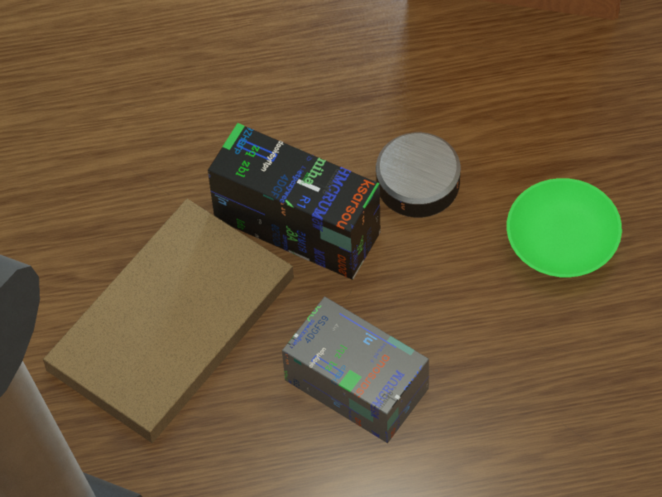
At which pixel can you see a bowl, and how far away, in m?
[563, 227], 2.357 m

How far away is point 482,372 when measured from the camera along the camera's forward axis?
2.283m

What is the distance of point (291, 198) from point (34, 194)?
292mm

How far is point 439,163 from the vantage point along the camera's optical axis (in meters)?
2.362

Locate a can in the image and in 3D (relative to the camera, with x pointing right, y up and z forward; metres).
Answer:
(418, 175), at (0.087, 0.073, 2.356)

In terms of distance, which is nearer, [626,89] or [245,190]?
[245,190]

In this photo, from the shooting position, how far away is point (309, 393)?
227.1cm

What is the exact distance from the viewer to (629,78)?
2449 mm

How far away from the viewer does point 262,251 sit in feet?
7.638

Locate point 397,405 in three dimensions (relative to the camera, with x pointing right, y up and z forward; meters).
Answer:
(0.062, -0.147, 2.208)

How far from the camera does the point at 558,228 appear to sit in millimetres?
2356

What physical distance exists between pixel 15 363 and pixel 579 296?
2.629 ft

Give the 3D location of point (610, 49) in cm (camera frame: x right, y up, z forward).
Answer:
(29.3, 20.8, 246.8)

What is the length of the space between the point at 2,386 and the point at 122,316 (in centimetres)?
63.5

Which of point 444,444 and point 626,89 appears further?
point 626,89

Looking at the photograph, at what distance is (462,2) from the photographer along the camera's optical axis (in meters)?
2.503

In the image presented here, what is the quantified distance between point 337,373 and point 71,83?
474mm

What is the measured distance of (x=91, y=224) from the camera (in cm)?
238.0
